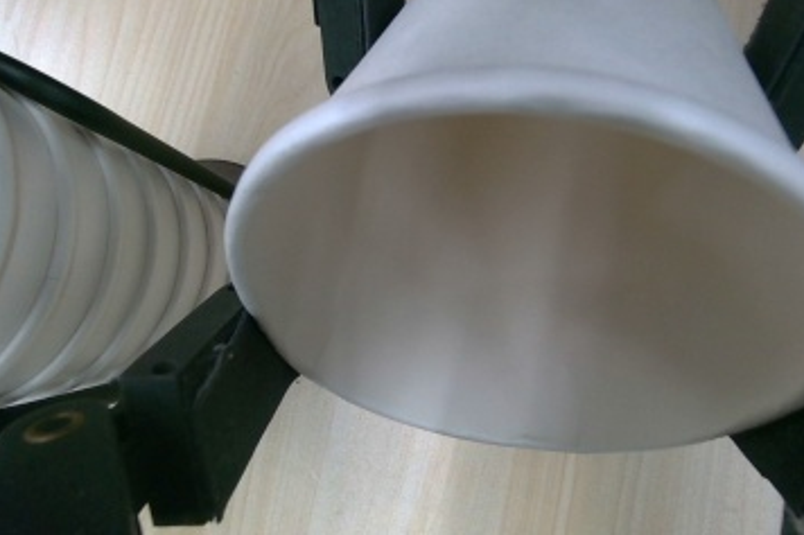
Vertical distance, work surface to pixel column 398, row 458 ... 0 mm
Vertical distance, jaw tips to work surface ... 105 mm
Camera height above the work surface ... 218 mm
